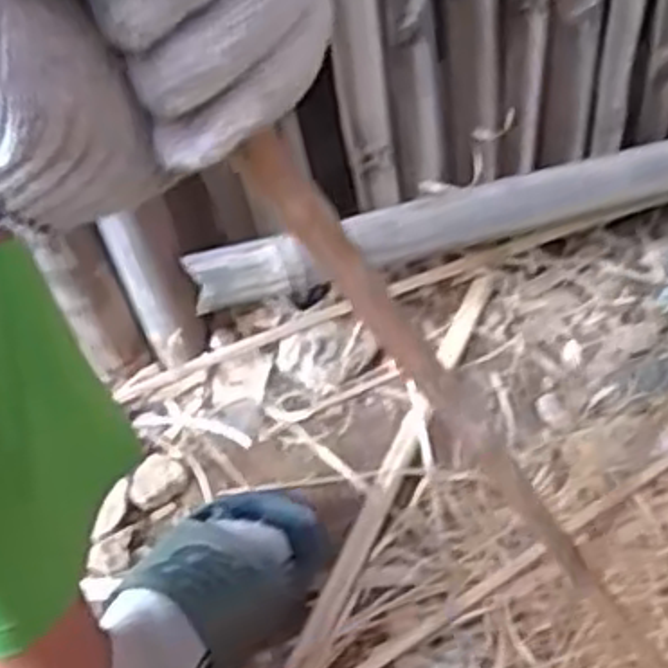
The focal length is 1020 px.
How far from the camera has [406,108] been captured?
782 mm

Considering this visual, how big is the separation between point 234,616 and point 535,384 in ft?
1.056

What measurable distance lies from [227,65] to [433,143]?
537 millimetres

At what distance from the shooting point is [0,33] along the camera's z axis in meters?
0.262

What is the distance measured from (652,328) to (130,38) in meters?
0.676

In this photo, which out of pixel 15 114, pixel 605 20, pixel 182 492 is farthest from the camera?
pixel 182 492

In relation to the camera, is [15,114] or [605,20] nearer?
[15,114]

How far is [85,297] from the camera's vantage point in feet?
2.713

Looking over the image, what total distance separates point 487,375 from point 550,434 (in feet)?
0.255

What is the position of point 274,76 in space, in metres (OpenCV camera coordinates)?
(-0.015, -0.067, 0.294)

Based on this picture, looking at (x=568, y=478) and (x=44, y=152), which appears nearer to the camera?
(x=44, y=152)

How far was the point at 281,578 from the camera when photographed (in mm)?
755

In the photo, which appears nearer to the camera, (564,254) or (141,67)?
(141,67)

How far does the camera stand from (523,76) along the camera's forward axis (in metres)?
0.783

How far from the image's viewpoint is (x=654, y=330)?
2.847 feet

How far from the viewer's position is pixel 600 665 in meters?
0.664

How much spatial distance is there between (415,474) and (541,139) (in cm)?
28.0

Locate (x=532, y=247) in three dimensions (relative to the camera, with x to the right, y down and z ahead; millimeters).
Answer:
(172, -70, 896)

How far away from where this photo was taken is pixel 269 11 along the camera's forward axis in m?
0.283

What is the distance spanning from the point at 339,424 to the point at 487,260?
19.1 cm

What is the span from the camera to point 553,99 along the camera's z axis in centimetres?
80.1

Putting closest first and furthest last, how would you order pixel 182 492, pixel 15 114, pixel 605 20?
1. pixel 15 114
2. pixel 605 20
3. pixel 182 492

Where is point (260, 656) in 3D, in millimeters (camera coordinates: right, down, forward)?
(-58, 250, 762)
